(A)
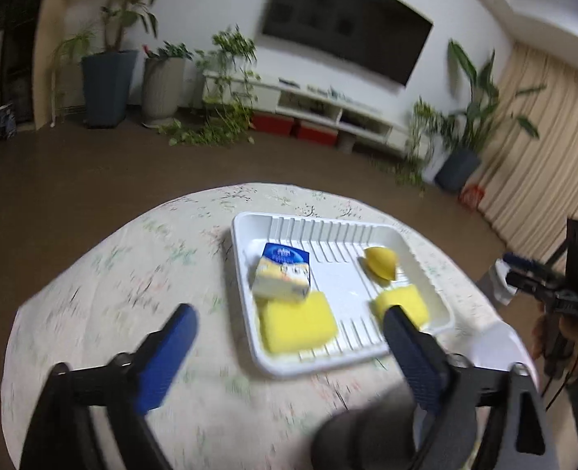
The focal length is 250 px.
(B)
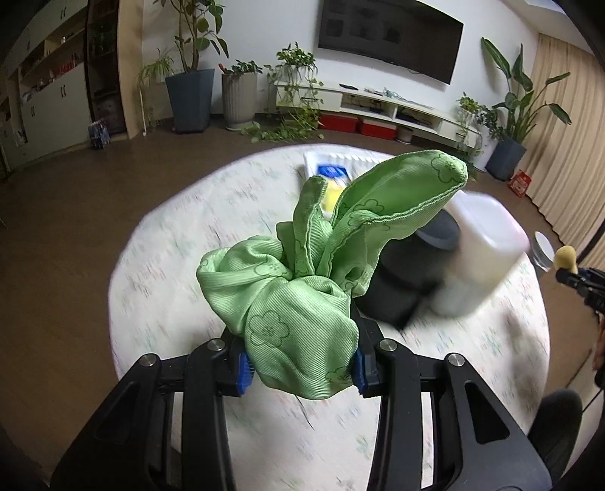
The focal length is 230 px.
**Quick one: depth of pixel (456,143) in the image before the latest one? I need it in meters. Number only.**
2.02

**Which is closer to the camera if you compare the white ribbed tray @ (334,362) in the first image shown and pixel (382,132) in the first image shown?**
white ribbed tray @ (334,362) in the first image shown

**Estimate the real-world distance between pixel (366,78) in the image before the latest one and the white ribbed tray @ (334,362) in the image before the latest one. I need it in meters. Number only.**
2.23

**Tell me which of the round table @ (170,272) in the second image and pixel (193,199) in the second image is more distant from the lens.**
pixel (193,199) in the second image

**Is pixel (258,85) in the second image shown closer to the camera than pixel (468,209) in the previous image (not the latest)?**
yes

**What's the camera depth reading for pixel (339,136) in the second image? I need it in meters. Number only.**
1.78

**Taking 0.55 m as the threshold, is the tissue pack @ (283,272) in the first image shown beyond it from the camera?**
no

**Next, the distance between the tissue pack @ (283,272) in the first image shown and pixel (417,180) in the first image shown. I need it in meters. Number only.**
2.31

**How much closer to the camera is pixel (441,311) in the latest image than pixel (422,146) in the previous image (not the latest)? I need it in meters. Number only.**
1.76

